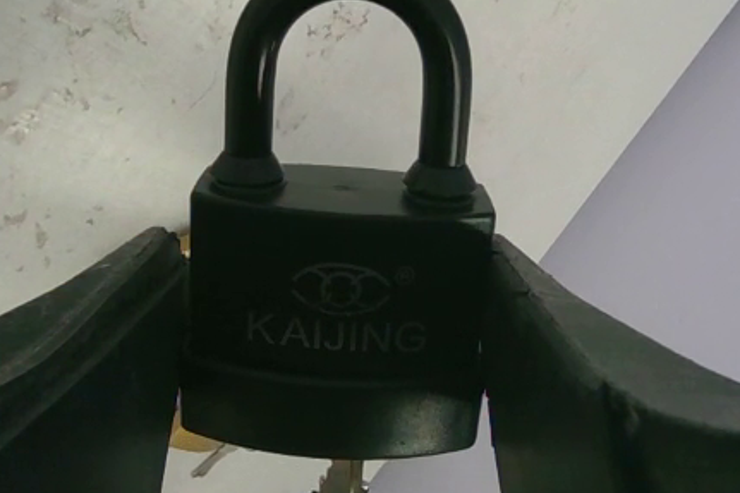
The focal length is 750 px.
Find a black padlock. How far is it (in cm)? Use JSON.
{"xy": [340, 253], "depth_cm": 12.3}
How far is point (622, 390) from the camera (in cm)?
7.1
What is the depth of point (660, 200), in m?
0.806
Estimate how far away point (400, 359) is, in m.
0.128
